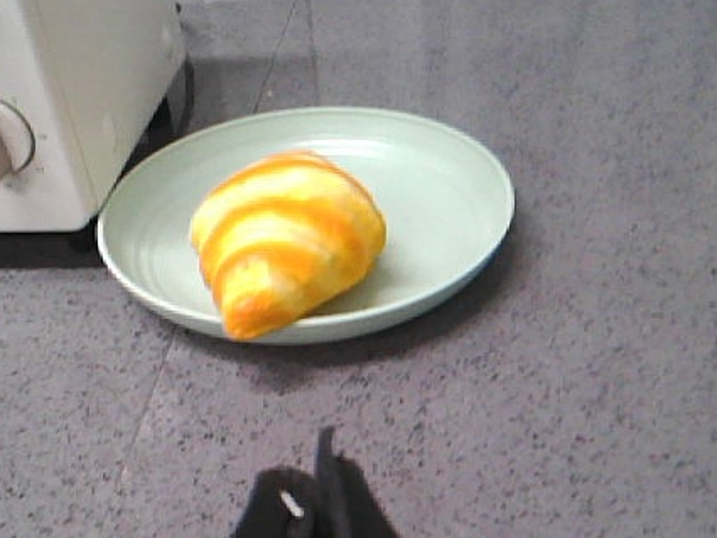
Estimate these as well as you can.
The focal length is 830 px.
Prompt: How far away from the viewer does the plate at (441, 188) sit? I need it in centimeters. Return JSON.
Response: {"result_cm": 42.3}

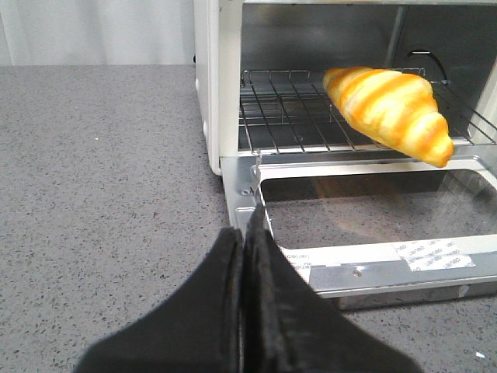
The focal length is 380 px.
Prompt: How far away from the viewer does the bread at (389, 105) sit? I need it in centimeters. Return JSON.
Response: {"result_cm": 32.6}

